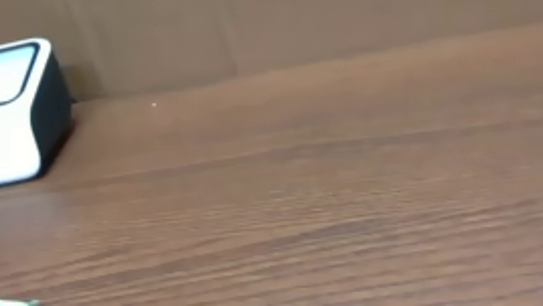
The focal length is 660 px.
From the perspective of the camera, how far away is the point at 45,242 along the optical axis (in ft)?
1.574

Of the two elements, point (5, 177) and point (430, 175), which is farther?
point (5, 177)

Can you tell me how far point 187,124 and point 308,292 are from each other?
26.0cm

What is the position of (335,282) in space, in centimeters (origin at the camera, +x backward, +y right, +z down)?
(-37.1, 3.5, 7.1)

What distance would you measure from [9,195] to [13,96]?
0.280 feet

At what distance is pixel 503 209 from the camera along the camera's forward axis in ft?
1.268

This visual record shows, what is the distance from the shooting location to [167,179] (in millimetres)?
512

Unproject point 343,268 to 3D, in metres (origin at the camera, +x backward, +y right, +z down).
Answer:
(-0.379, 0.041, 0.065)

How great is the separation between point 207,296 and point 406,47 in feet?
1.075

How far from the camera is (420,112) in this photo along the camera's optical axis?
50.4 cm

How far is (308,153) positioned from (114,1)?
0.900 feet

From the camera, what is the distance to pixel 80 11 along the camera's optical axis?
0.647 meters

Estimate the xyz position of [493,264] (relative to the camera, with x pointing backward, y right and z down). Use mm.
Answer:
(-354, 117, 58)

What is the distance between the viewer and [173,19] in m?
0.637

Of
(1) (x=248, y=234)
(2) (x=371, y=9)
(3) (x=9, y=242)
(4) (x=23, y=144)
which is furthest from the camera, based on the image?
(2) (x=371, y=9)

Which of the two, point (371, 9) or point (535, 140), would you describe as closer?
point (535, 140)

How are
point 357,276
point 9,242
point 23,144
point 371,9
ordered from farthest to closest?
point 371,9
point 23,144
point 9,242
point 357,276

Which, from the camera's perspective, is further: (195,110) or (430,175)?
(195,110)

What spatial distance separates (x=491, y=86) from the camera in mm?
511

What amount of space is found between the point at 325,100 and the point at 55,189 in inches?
9.32

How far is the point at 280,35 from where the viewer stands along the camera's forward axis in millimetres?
630

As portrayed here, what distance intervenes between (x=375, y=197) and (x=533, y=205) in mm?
95

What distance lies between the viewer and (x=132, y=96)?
679 millimetres
